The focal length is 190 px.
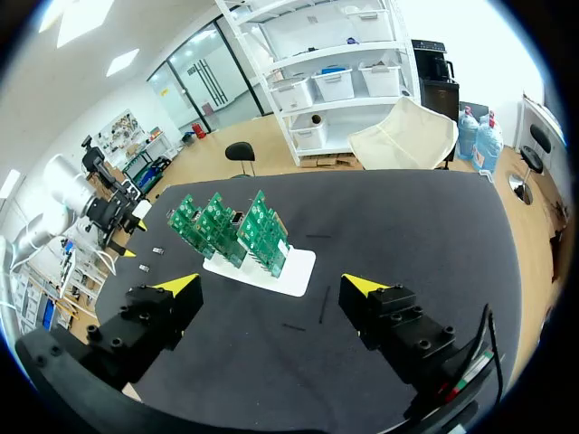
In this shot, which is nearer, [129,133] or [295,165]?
[295,165]

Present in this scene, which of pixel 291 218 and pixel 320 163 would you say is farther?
pixel 320 163

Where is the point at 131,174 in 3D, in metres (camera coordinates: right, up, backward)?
(-2.811, 0.695, -2.852)

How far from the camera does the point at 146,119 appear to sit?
3.08 m

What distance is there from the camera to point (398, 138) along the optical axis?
0.90 meters

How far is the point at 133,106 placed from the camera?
2.71 meters

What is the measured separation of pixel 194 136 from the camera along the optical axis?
4.02m

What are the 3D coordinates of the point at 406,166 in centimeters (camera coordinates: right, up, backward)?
(71.4, 24.4, -86.3)

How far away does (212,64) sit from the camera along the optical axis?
266.6 cm

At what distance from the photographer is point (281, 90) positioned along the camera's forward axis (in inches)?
47.38

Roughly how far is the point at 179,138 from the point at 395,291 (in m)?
4.93

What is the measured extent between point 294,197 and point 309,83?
120.5cm

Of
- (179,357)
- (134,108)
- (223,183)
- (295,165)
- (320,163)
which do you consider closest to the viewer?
(179,357)

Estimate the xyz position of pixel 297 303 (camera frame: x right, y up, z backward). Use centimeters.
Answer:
(2.9, -13.7, -25.9)

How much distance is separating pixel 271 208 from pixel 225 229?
16.2 cm

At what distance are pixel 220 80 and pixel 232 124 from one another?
102.8 centimetres

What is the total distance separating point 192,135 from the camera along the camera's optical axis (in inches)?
156.52

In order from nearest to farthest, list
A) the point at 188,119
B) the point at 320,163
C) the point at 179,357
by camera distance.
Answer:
the point at 179,357 → the point at 320,163 → the point at 188,119

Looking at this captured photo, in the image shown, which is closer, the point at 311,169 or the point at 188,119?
the point at 311,169

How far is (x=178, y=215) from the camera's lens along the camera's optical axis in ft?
0.92

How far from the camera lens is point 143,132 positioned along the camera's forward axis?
3043mm

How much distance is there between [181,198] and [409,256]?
2.308 ft

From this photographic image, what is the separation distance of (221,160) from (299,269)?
8.348ft
